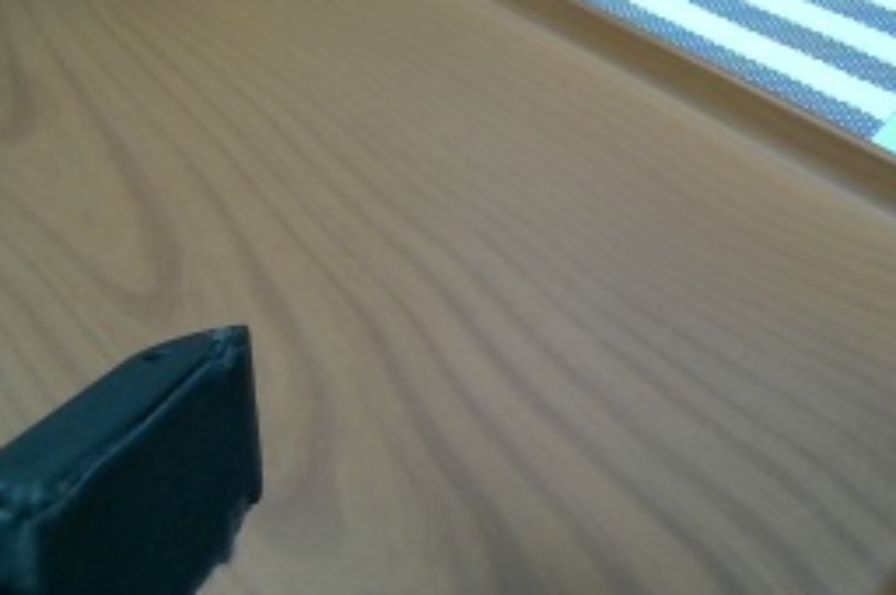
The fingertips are 5.3 centimetres off the table.
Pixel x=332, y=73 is 0.0 centimetres above the table.
